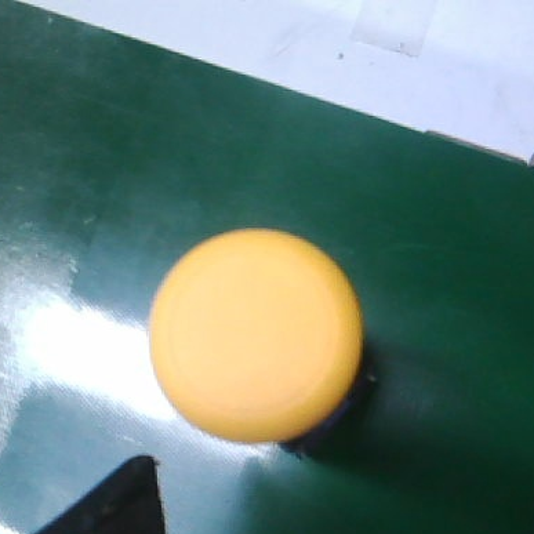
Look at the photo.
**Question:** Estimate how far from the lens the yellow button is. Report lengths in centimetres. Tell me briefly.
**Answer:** It's 10.7 centimeters away.

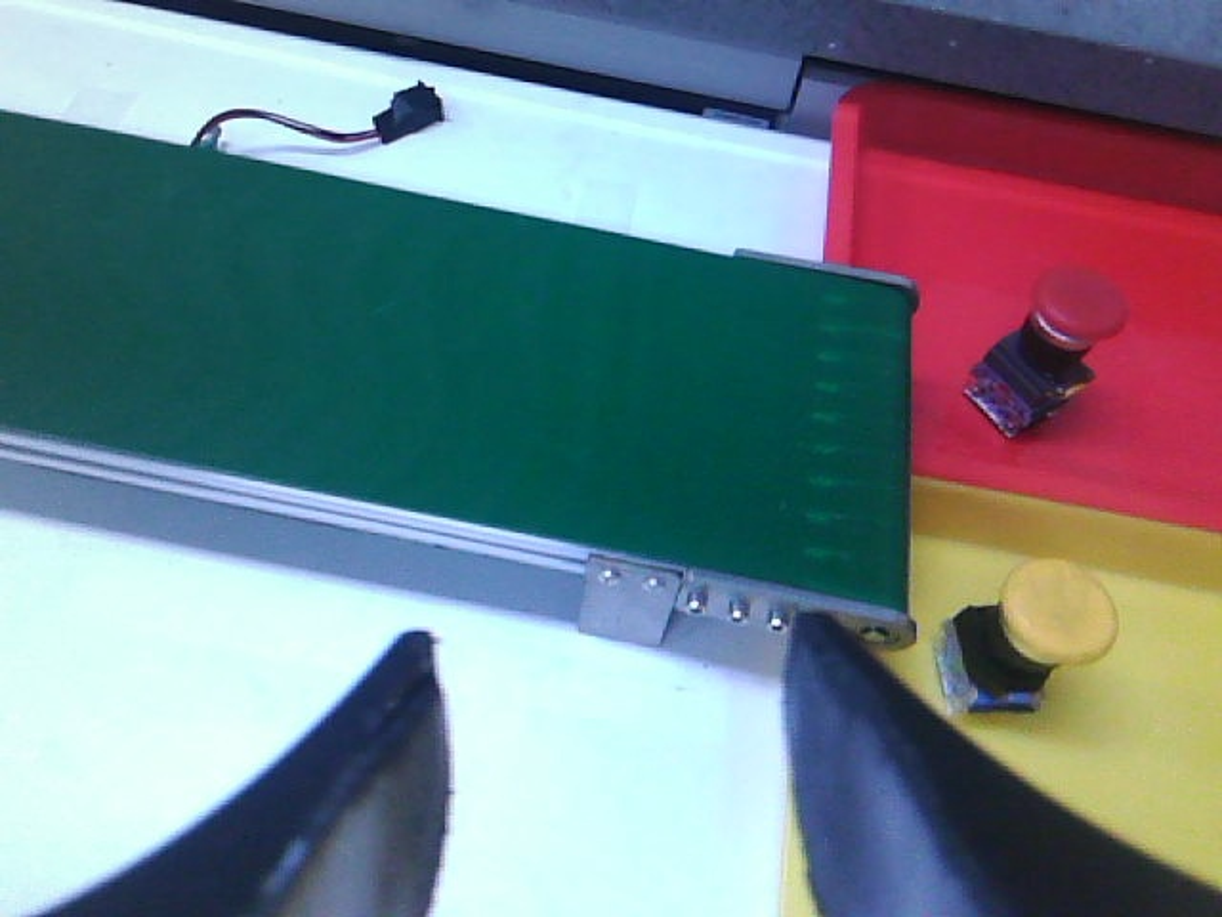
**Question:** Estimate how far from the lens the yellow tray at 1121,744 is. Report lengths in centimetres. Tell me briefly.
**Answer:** It's 36.7 centimeters away.

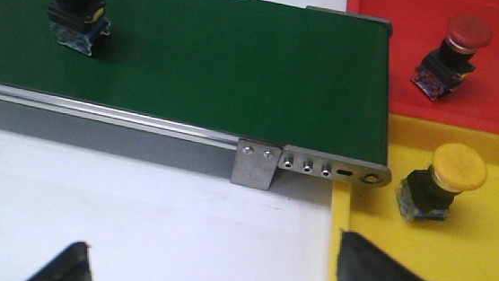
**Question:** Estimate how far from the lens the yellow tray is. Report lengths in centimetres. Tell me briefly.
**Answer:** It's 35.9 centimeters away.

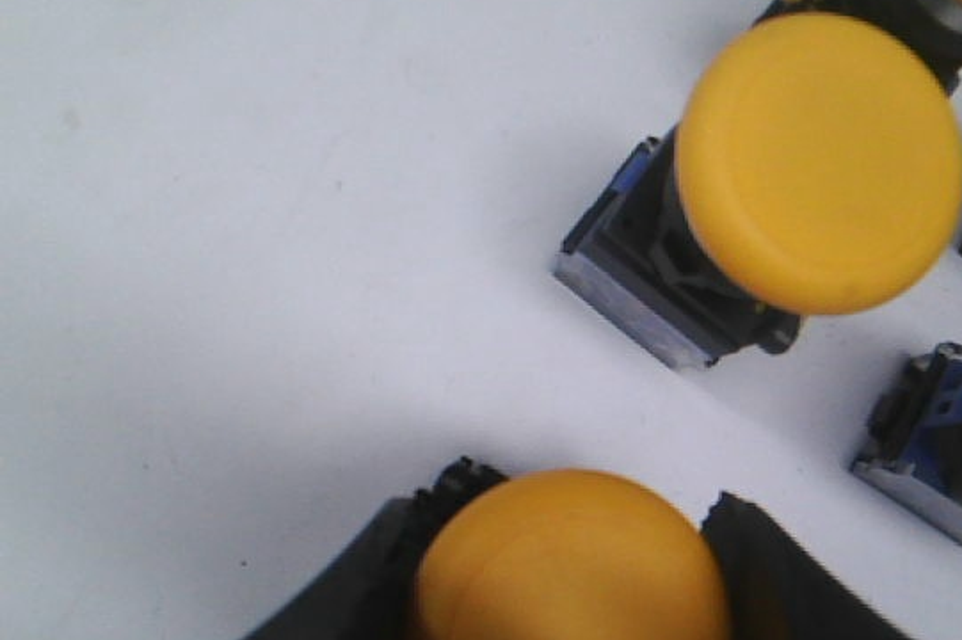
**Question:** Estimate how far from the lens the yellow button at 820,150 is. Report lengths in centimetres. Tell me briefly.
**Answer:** It's 10.9 centimeters away.

